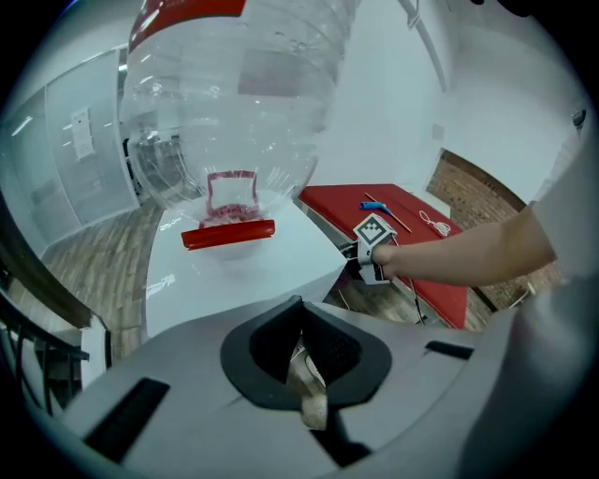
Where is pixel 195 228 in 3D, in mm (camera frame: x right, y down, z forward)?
(-171, -12, 201)

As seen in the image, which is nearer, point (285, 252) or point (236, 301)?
point (236, 301)

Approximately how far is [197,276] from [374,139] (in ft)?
3.472

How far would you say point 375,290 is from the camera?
1171 mm

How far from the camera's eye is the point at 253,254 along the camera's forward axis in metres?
0.188

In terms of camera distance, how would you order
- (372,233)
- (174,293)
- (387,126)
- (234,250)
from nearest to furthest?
(174,293) < (234,250) < (372,233) < (387,126)

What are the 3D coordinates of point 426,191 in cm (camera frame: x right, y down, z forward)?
(183.6, -65.0, 159.5)

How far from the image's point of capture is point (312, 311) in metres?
0.088

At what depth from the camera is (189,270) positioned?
151mm

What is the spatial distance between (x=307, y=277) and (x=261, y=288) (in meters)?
0.061

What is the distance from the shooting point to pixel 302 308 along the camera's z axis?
3.81 inches

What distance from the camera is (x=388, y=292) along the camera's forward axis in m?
1.171

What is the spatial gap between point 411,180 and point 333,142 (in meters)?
1.392

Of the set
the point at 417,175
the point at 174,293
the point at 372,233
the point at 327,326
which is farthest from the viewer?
the point at 417,175

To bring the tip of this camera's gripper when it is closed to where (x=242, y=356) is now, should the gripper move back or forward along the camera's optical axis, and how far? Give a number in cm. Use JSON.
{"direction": "back", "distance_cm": 6.7}

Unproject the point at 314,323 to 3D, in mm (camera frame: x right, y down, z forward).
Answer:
(10, 57, 84)

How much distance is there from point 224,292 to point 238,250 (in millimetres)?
63

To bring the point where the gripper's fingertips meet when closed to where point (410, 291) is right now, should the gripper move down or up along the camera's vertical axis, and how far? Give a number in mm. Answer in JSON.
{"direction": "down", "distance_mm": 94}

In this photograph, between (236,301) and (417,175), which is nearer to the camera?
(236,301)

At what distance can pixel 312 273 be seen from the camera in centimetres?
18.9

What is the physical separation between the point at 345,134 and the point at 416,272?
0.694 m

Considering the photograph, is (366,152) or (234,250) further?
(366,152)

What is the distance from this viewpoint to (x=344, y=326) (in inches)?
2.66

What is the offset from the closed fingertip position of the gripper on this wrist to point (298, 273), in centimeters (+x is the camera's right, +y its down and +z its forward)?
(-1.0, -0.3, 7.4)

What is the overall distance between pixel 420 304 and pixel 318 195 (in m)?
0.553

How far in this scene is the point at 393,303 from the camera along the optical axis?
109.2 centimetres

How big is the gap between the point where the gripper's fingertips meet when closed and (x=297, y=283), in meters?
0.064
